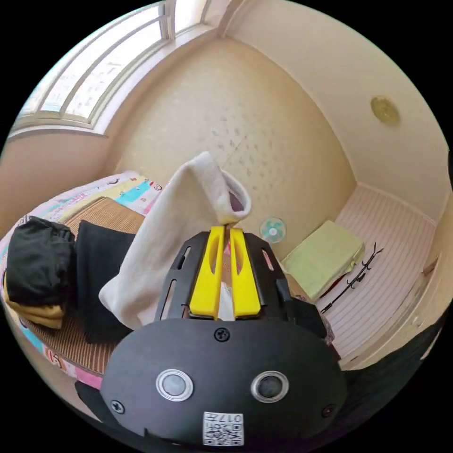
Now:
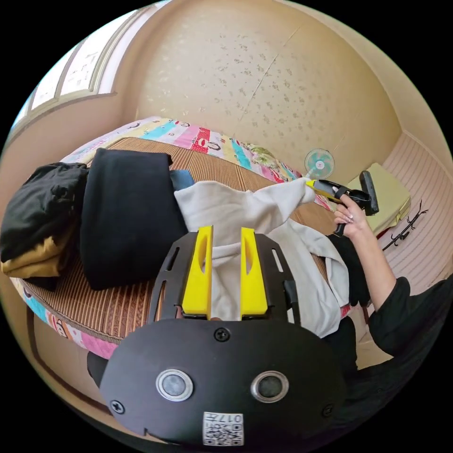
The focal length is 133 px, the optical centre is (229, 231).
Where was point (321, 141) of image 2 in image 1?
[278, 209]
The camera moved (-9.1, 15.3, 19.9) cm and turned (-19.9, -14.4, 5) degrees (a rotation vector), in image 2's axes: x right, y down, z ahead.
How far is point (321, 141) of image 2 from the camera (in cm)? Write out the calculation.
Same point in image 1: (278, 209)
Lens distortion: too large to triangulate
Depth by eye ≈ 120.7 cm
